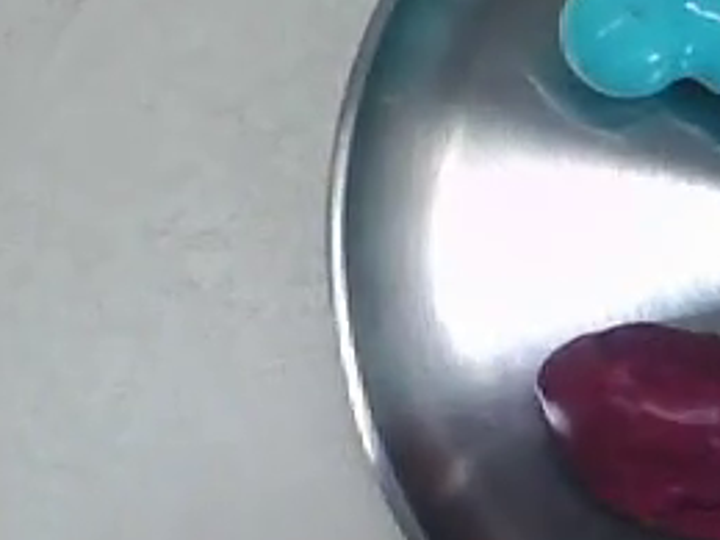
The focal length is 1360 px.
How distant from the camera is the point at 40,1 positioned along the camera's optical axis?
13.19 inches

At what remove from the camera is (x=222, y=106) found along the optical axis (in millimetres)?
328

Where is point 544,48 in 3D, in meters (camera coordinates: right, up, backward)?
(0.044, 0.053, -0.321)

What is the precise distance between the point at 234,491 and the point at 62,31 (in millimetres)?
116

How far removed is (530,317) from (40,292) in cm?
11.1

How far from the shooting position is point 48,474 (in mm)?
314

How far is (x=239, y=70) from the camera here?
330mm

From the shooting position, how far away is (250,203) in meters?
0.32

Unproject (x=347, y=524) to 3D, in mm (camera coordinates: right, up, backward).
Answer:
(-2, -55, -309)

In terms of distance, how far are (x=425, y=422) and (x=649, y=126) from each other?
3.44 inches

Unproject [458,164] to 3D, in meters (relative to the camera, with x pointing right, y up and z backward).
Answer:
(0.023, 0.024, -0.317)

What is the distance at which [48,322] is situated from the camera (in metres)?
0.32

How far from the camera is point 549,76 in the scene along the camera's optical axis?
0.32 metres

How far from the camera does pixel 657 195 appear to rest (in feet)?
1.03

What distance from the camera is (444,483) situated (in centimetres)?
30.2

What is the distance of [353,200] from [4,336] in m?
0.08

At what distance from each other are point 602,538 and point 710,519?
0.03 metres
